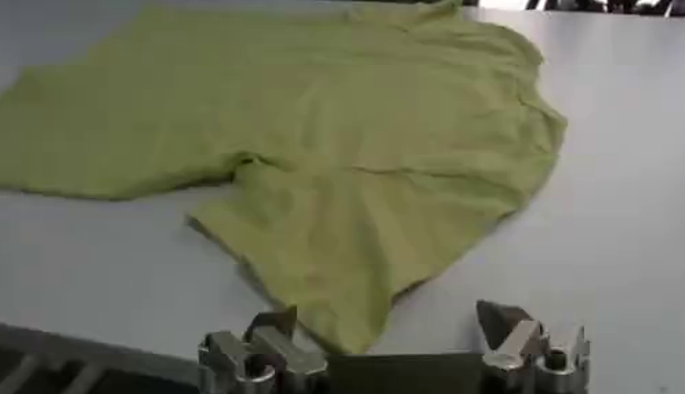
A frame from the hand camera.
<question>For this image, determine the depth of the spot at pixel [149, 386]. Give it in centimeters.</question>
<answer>105.6</answer>
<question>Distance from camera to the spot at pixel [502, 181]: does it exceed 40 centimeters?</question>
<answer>No.</answer>
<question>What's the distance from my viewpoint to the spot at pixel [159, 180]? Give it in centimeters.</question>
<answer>32.8</answer>
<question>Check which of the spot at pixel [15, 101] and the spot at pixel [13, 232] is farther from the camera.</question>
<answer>spot at pixel [15, 101]</answer>
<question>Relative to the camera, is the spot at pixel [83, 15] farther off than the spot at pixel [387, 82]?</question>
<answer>Yes.</answer>
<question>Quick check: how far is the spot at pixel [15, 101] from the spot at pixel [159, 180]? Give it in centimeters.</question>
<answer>23.1</answer>
